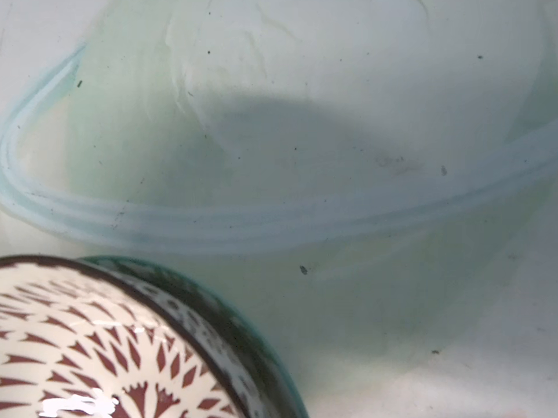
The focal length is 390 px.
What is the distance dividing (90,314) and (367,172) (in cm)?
10.8

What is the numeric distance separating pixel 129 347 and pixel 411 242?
105 mm

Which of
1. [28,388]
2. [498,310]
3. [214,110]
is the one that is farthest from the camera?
[214,110]

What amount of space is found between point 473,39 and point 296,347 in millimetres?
127

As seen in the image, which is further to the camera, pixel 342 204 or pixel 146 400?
pixel 342 204

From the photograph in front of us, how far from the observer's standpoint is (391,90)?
0.516 ft

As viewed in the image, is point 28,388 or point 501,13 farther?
point 501,13

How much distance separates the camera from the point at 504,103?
0.490 ft

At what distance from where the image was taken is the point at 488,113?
15.0 cm

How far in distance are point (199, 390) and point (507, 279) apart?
11.3 cm

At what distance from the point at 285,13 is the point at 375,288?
0.111 meters

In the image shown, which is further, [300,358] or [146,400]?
[300,358]

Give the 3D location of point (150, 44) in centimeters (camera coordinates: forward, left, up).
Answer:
(17.9, 5.7, 6.7)

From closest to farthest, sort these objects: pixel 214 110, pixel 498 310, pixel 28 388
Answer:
pixel 28 388
pixel 498 310
pixel 214 110

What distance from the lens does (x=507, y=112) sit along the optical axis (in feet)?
0.489

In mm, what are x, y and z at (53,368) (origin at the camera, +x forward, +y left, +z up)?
(116, 71, -47)

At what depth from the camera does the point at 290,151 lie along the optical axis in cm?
16.1

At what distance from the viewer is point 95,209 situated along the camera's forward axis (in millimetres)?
174

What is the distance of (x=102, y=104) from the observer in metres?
0.179

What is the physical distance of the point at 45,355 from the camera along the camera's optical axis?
4.50 inches

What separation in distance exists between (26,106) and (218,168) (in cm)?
10.2

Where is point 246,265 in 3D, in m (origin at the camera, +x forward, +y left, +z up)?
(0.158, 0.013, -0.022)

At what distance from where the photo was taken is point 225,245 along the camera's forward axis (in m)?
0.161
